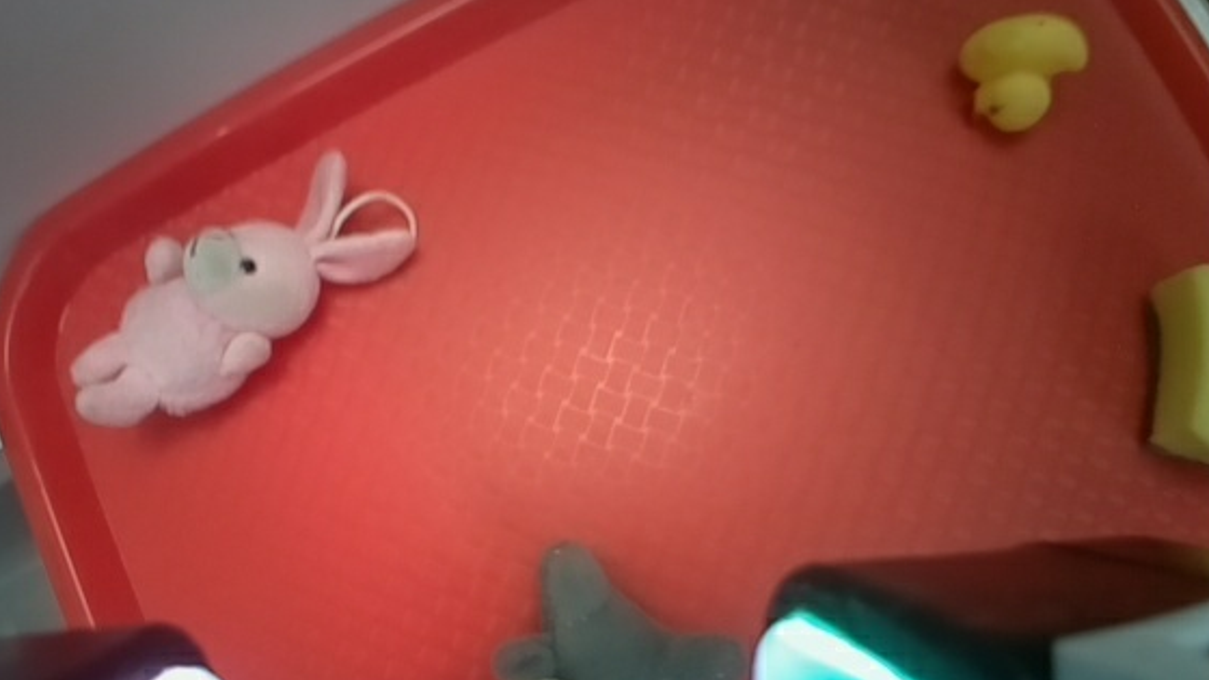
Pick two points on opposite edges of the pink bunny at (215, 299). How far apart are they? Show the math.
True size ~ 9.9 cm
Endpoints: (76, 406), (340, 204)
Size in pixels = sqrt((340 - 76)**2 + (406 - 204)**2) = 332 px
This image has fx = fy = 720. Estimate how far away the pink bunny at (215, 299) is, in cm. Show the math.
Depth = focal length * true size / size in pixels = 720 * 9.9 / 332 = 21.5 cm
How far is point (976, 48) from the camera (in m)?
0.190
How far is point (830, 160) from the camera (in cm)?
21.0
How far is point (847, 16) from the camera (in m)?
0.213
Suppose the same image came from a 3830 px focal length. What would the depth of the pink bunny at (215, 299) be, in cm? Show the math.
Depth = focal length * true size / size in pixels = 3830 * 9.9 / 332 = 114.2 cm
